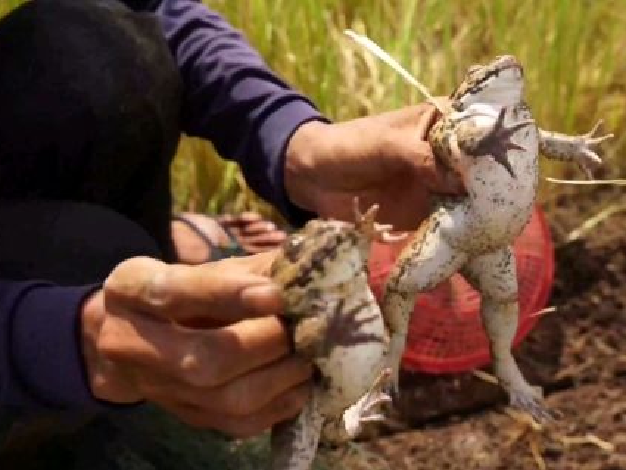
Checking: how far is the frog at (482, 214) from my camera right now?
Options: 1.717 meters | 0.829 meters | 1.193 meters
0.829 meters
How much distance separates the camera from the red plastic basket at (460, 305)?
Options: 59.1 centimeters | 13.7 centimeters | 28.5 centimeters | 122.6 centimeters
122.6 centimeters
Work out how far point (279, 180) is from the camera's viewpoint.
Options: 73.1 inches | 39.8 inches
39.8 inches
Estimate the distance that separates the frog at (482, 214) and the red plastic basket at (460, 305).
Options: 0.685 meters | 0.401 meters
0.401 meters
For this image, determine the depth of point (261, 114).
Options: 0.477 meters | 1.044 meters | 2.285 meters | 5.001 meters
1.044 meters
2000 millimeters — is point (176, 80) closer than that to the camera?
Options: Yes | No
Yes
